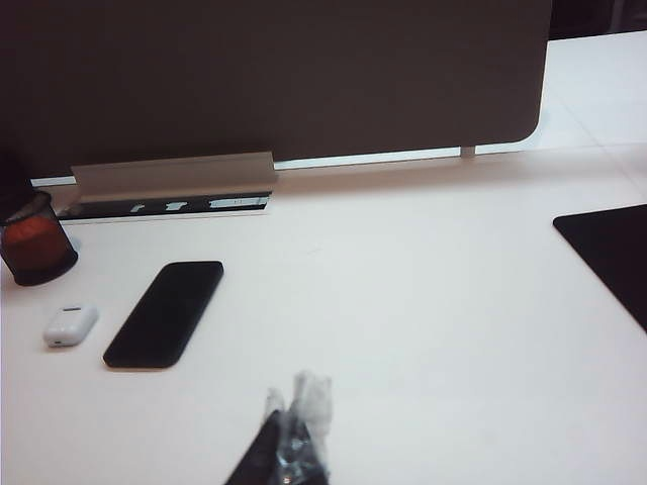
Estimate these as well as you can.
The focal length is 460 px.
Prompt: What is the direct line distance between the phone at (164, 312) and the case at (70, 324)? Measure in metres.
Response: ~0.102 m

Prompt: Which is closest to the camera between point (446, 169) and the black mat at (612, 254)?
Response: the black mat at (612, 254)

Prompt: How far does the phone at (164, 312) lie from the point of view of this shot? Measure in metres.
Response: ~0.521 m

Prompt: How far from the camera would you say the case at (70, 324) is? Measure in metres.
Response: ~0.512 m

Prompt: From the camera, how far is point (477, 300)? Measure in metres.
Response: ~0.475 m

Prompt: Distance of point (419, 55) relative to the black mat at (612, 254)? Measure in metres.
Response: ~0.371 m

Prompt: I want the one farther from the camera, point (253, 415) or point (250, 120).
Response: point (250, 120)

Prompt: What is the depth value of point (160, 266)? Measure in metres.
Response: ~0.626 m

